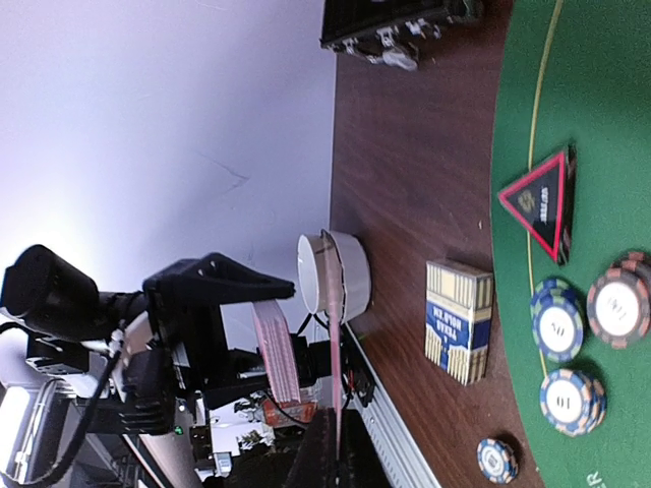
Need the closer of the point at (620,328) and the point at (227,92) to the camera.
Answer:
point at (620,328)
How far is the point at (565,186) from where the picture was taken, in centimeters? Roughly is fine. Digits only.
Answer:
16
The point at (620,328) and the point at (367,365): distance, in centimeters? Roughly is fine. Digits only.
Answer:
42
